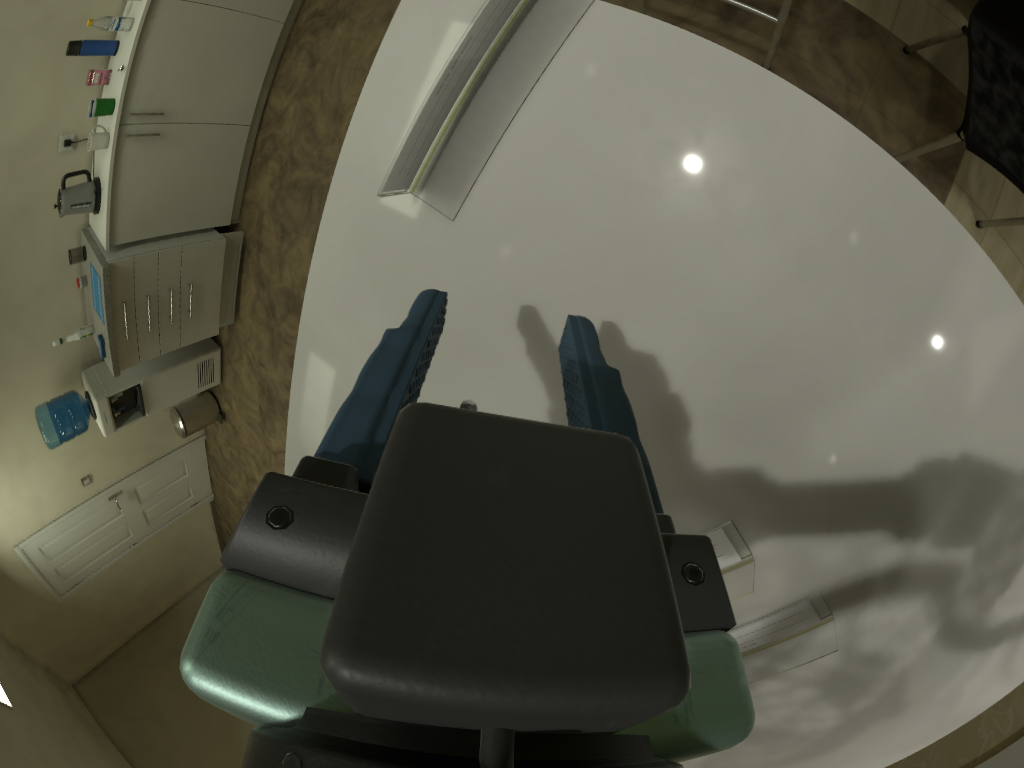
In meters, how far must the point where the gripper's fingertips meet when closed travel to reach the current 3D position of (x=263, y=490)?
0.12

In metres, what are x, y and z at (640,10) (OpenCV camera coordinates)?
(0.374, -1.086, 0.817)

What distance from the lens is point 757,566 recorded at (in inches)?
11.24

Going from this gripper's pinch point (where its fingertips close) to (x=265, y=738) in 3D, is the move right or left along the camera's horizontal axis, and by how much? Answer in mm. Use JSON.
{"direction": "left", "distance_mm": 24}

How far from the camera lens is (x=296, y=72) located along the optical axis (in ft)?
4.57

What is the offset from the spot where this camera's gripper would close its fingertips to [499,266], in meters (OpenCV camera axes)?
(-0.006, -0.058, 0.122)

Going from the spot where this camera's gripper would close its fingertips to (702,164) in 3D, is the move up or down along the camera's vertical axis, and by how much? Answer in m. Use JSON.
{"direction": "up", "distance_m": 0.109}

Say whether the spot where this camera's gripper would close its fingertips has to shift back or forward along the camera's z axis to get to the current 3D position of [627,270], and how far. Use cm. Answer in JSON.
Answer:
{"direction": "forward", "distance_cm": 8.8}

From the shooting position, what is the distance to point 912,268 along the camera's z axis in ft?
0.56

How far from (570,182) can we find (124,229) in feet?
6.93

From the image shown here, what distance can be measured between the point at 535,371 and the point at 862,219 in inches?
10.06

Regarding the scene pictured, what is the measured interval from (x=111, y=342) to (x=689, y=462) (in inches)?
89.61

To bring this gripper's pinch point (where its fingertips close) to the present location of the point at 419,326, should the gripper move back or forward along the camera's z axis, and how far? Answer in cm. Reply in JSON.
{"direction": "back", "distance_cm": 3.6}

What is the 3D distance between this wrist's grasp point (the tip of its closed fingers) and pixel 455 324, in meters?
0.16

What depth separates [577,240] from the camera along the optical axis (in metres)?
0.26

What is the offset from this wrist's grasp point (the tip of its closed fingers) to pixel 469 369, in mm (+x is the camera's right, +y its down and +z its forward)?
(-31, 14, 162)

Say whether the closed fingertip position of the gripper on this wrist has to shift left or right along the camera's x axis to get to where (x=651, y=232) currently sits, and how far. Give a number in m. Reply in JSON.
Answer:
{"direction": "right", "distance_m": 0.091}

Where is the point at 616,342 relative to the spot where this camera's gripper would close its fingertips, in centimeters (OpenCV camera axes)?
(7.4, -0.2, 10.8)

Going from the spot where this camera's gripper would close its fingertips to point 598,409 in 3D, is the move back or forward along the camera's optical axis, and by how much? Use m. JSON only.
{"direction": "back", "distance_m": 0.054}

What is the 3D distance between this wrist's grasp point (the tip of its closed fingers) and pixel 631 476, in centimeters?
12.7
